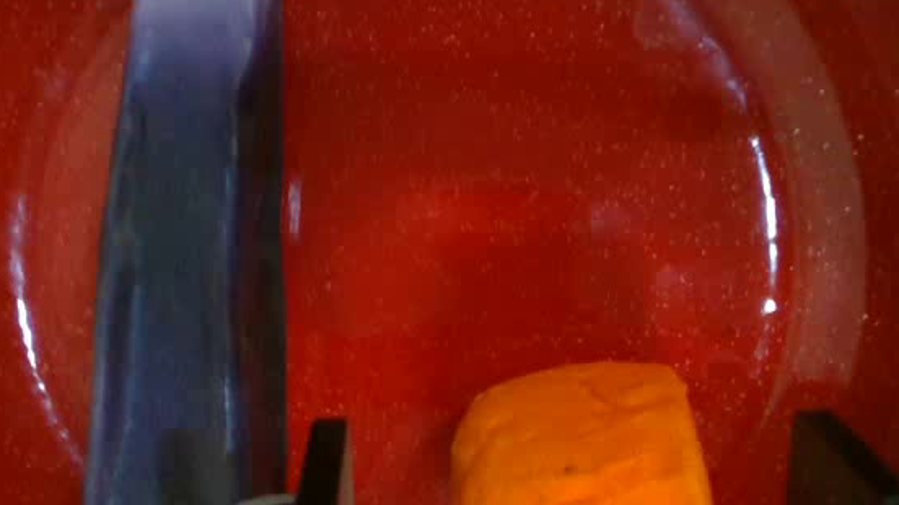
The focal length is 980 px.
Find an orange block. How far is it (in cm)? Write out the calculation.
Location: (585, 483)
Edges: (451, 493), (708, 476)
Size in pixels = sqrt((708 - 451)^2 + (493 - 476)^2) = 258 px
Real size: about 4.7 cm
Distance from the camera = focal length * real size / size in pixels = 980 * 4.7 / 258 = 17.9 cm
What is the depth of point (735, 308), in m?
0.226
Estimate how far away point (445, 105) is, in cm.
22.7
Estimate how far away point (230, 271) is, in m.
0.201
